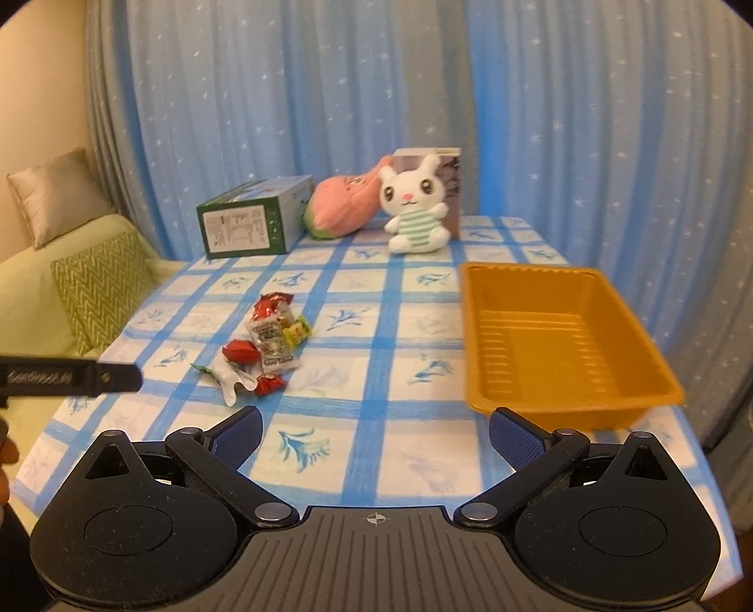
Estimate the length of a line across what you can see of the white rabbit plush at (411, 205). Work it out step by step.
True span ≈ 11.4 cm
Edges: (384, 210), (443, 200)
Span in pixels = √((443 − 384)² + (210 − 200)²) = 60 px
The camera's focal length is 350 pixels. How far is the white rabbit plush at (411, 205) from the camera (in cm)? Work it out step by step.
Distance = focal length × true span ÷ span in pixels = 350 × 11.4 ÷ 60 = 66.5 cm
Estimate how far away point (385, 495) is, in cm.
27.4
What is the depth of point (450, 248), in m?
0.687
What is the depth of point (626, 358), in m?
0.330
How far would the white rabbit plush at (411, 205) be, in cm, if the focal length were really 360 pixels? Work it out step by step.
Distance = focal length × true span ÷ span in pixels = 360 × 11.4 ÷ 60 = 68.4 cm
